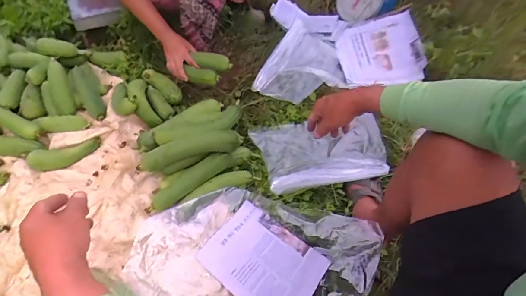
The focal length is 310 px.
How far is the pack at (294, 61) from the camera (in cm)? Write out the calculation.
Edges: (301, 21), (253, 90)
Physical size ≈ 29.4 cm
Apparent size = √((301 - 253)² + (90 - 21)²) = 84 px
Depth = focal length × physical size / apparent size = 310 × 29.4 / 84 = 108.5 cm
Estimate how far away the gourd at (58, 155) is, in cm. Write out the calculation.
Edges: (25, 160), (99, 145)
Physical size ≈ 21.0 cm
Apparent size = √((99 - 25)² + (160 - 145)²) = 76 px
Depth = focal length × physical size / apparent size = 310 × 21.0 / 76 = 85.7 cm
